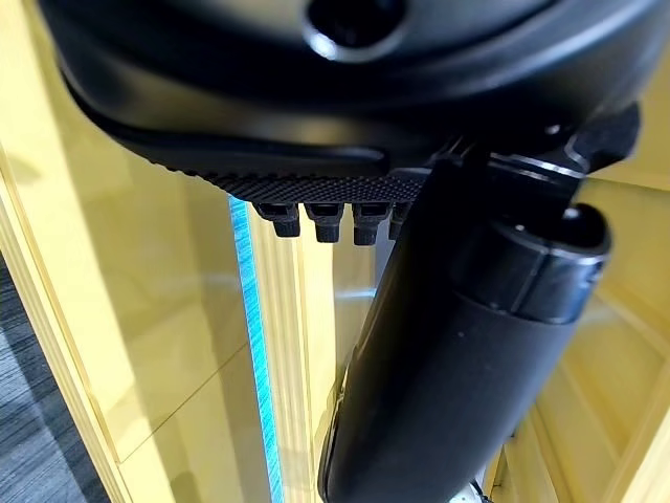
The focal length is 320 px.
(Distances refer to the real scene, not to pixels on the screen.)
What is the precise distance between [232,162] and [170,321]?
28.00 inches

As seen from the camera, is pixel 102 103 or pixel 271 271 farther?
pixel 271 271

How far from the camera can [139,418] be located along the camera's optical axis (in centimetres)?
62.8

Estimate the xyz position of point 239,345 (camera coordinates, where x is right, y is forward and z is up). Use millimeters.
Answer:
(-308, 878, -224)

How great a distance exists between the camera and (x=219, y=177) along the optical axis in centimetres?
7.8

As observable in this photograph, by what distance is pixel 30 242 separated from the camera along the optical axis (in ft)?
1.452

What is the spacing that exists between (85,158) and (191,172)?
578 millimetres

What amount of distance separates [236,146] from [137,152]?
0.024 metres

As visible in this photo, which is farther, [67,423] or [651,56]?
[67,423]

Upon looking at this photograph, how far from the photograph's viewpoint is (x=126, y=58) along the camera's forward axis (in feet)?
0.155

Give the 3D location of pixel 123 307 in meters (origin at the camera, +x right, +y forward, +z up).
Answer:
(-0.410, 0.572, -0.078)

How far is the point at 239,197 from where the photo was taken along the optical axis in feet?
0.294

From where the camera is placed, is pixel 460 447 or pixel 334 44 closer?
pixel 334 44

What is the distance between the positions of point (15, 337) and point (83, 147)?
38.3cm

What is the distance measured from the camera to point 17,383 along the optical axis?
0.582 metres

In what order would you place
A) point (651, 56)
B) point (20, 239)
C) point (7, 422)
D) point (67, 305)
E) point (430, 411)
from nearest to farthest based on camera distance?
point (651, 56) < point (430, 411) < point (20, 239) < point (67, 305) < point (7, 422)

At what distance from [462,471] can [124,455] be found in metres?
0.770

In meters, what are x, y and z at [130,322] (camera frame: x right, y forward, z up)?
(-0.408, 0.588, -0.107)

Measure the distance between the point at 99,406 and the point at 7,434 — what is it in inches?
8.00

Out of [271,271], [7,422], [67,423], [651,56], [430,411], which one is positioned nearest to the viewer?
[651,56]

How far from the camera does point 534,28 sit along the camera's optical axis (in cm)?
4.0

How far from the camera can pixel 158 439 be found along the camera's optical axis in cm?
67.4

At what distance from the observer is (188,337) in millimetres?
715
